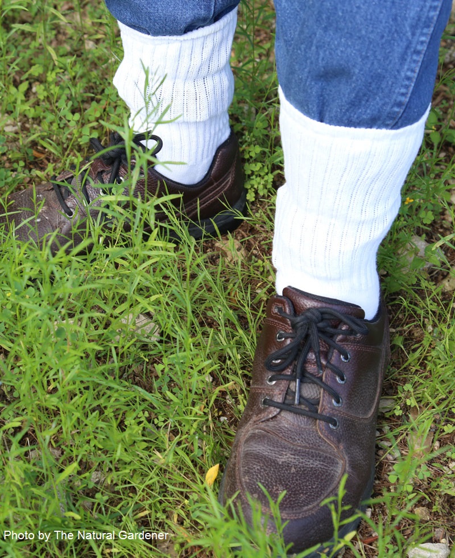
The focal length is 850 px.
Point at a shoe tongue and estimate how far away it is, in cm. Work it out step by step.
Position in the image: (311, 363)
Edges: (305, 398), (321, 297)
Size in pixels = sqrt((321 - 305)^2 + (398 - 297)^2) = 102 px
Actual size ≈ 8.5 cm
Distance = focal length * actual size / size in pixels = 850 * 8.5 / 102 = 70.8 cm
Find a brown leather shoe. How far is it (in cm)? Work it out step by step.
Position in the image: (310, 414)
Edges: (292, 551), (329, 298)
Size in pixels = sqrt((329 - 292)^2 + (551 - 298)^2) = 256 px
Actual size ≈ 21.0 cm
Distance = focal length * actual size / size in pixels = 850 * 21.0 / 256 = 69.7 cm
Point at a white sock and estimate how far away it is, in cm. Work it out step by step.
Position in the image: (337, 204)
Edges: (323, 294), (351, 129)
Size in pixels = sqrt((351 - 323)^2 + (294 - 129)^2) = 167 px
Actual size ≈ 12.9 cm
Distance = focal length * actual size / size in pixels = 850 * 12.9 / 167 = 65.7 cm
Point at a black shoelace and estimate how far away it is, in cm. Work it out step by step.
Position in the image: (300, 352)
Edges: (290, 411), (328, 309)
Size in pixels = sqrt((328 - 290)^2 + (411 - 309)^2) = 109 px
Actual size ≈ 9.0 cm
Distance = focal length * actual size / size in pixels = 850 * 9.0 / 109 = 70.2 cm
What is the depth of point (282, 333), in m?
0.716
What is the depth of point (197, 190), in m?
0.838
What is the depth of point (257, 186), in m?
0.917
